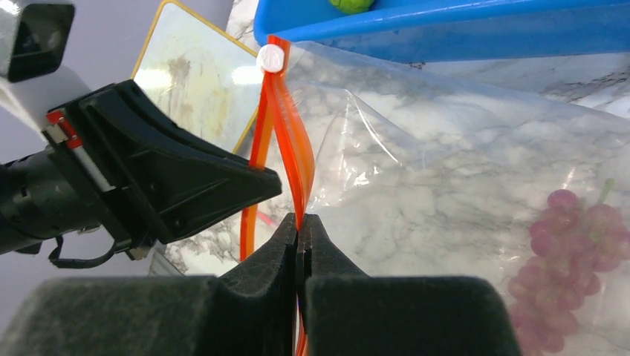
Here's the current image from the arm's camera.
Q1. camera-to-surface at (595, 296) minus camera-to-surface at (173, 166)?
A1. Compared with the surface at (173, 166), the surface at (595, 296) is farther from the lens by 3.4 centimetres.

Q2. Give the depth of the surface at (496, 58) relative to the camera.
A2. The surface at (496, 58) appears at a camera distance of 30.7 centimetres.

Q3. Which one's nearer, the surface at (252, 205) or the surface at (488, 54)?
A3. Between the surface at (252, 205) and the surface at (488, 54), the one closer to the camera is the surface at (252, 205).

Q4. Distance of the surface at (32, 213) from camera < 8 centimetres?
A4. no

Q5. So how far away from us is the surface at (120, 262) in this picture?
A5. The surface at (120, 262) appears at a camera distance of 69.9 centimetres.

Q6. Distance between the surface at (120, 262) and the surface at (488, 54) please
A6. The distance separating the surface at (120, 262) and the surface at (488, 54) is roughly 77.4 centimetres.

